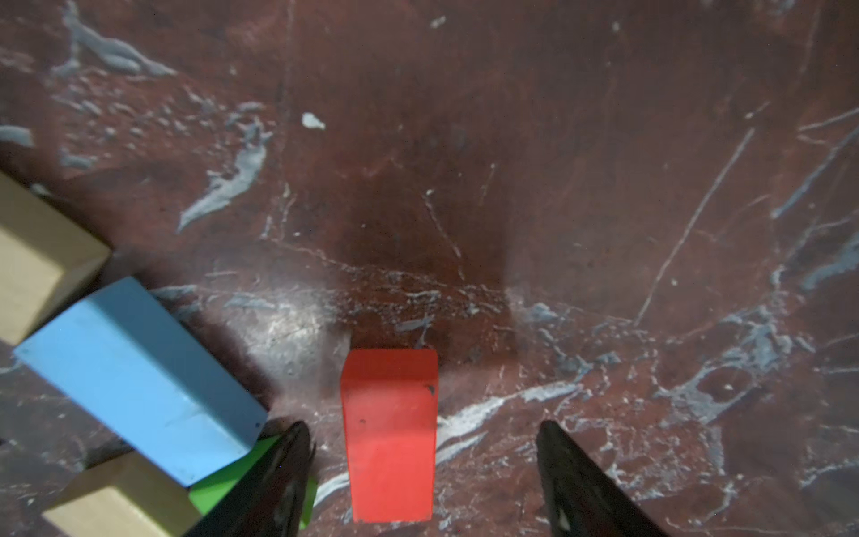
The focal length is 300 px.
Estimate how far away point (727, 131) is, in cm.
8.3
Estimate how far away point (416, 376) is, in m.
0.09
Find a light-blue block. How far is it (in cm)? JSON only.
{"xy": [114, 353], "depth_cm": 8.1}
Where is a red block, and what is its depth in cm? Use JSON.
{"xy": [389, 381], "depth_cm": 8.9}
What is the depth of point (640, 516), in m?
0.06
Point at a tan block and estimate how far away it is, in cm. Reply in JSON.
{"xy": [123, 498], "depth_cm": 10.2}
